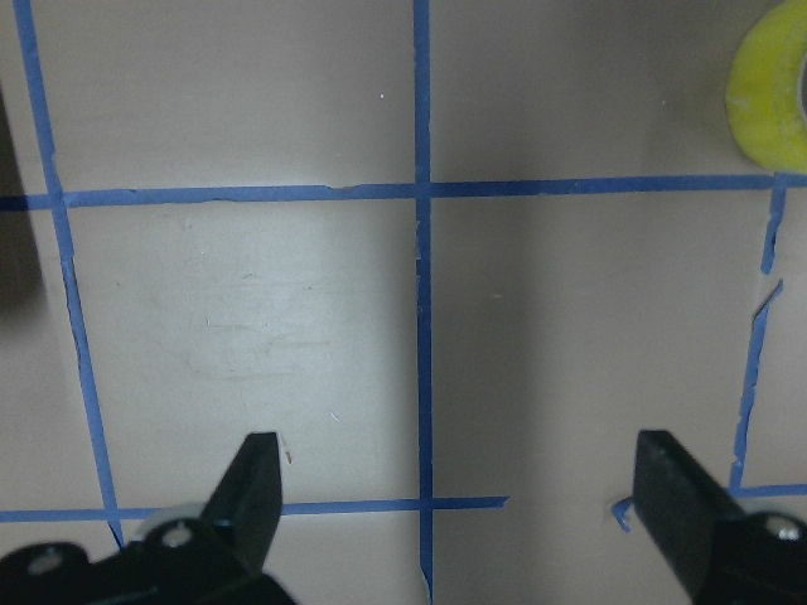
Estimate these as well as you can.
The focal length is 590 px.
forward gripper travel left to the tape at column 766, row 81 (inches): 8
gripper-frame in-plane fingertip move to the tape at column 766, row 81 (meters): 0.18 to the right and 0.12 up
